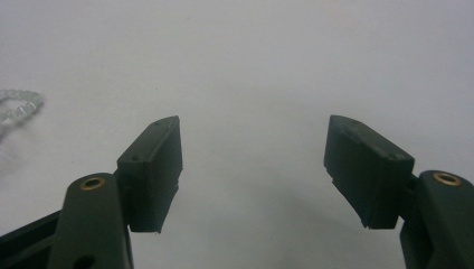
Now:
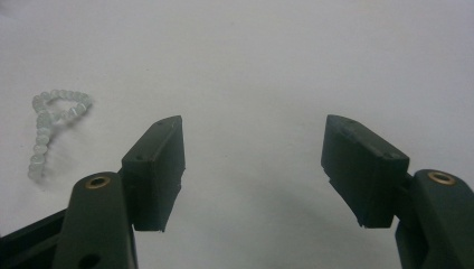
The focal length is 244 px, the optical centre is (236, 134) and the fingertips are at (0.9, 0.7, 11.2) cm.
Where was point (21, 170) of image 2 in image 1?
out of view
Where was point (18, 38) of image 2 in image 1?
out of view
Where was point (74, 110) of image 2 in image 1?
[22, 109]
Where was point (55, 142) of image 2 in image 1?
[3, 141]
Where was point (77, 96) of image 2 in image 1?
[27, 96]
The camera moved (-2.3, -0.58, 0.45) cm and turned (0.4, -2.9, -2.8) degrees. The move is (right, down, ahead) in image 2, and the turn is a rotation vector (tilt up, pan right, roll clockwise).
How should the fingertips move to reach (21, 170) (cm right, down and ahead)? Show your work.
Same point in image 1: out of view, so can't triangulate
Depth ~ 14.8 cm
Right of the camera ~ -13.2 cm
Down from the camera ~ 2.2 cm
From the fingertips = (right, down, depth) - fingertips = (-13.2, 2.2, 14.8) - (0.9, 0.7, 11.2) = (-14.1, 1.5, 3.6) cm
Is that point where the fingertips would close? no
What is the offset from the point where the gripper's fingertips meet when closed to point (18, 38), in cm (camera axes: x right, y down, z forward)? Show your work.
Same point in image 1: out of view, so can't triangulate
Depth ~ 22.1 cm
Right of the camera ~ -19.9 cm
Down from the camera ~ -8.7 cm
From the fingertips = (right, down, depth) - fingertips = (-19.9, -8.7, 22.1) - (0.9, 0.7, 11.2) = (-20.8, -9.4, 10.9) cm
Is that point where the fingertips would close? no
